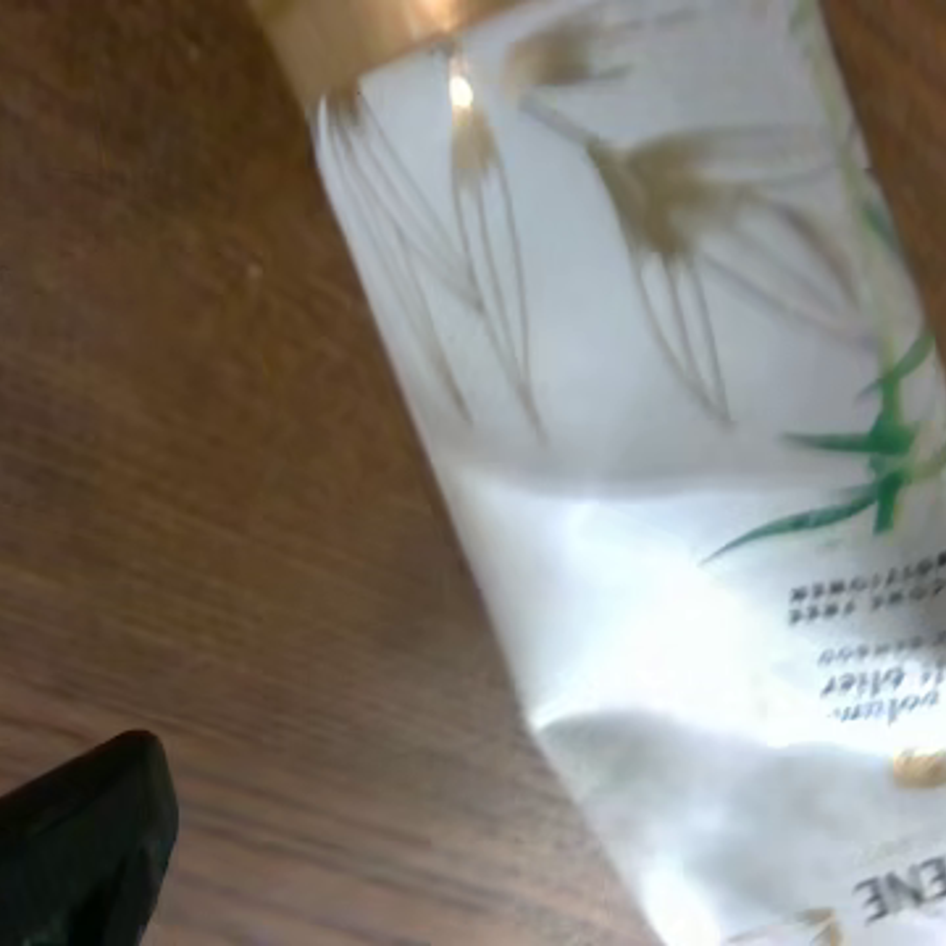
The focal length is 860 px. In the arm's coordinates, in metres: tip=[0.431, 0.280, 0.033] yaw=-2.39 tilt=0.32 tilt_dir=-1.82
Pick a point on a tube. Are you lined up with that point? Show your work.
Tube: at (613, 214)
Where the gripper would land: (530, 651)
Gap right in the image: about 0.010 m
Gap up in the image: about 0.062 m
Image right, in the arm's axes = (cos(yaw), sin(yaw)) = (cos(-2.39), sin(-2.39)) = (-0.731, -0.683)
Image up, in the arm's axes = (-sin(yaw), cos(yaw)) = (0.683, -0.731)
Move = gap right * image right + gap up * image up = 0.010 * (-0.731, -0.683) + 0.062 * (0.683, -0.731) = (0.035, -0.052) m
Goal = tip + move = (0.431, 0.280) + (0.035, -0.052) = (0.466, 0.228) m
Distance to move = sqrt(0.035^2 + (-0.052)^2) = 0.063 m
Lined up (within 0.02 m)? 0.063 >= 0.02, so no
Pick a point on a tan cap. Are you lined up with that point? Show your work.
Tan cap: at (340, 38)
Where the gripper would land: (530, 651)
Gap right in the image: about -0.021 m
Gap up in the image: about 0.083 m
Image right, in the arm's axes = (cos(yaw), sin(yaw)) = (cos(-2.39), sin(-2.39)) = (-0.731, -0.683)
Image up, in the arm's axes = (-sin(yaw), cos(yaw)) = (0.683, -0.731)
Move = gap right * image right + gap up * image up = -0.021 * (-0.731, -0.683) + 0.083 * (0.683, -0.731) = (0.072, -0.046) m
Goal = tip + move = (0.431, 0.280) + (0.072, -0.046) = (0.503, 0.234) m
Distance to move = sqrt(0.072^2 + (-0.046)^2) = 0.085 m
Lined up (within 0.02 m)? 0.085 >= 0.02, so no
